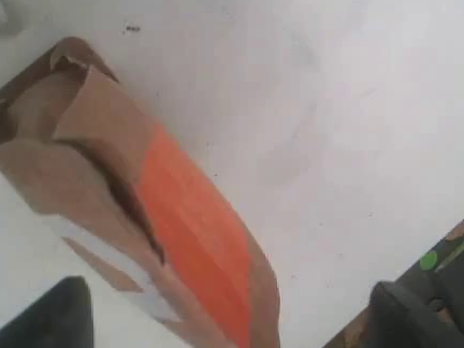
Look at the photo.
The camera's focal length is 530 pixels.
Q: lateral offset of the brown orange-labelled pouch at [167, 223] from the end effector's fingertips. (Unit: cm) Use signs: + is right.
-1.6

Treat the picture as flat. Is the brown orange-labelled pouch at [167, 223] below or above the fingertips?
above

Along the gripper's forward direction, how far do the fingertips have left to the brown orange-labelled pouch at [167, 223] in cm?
3.1

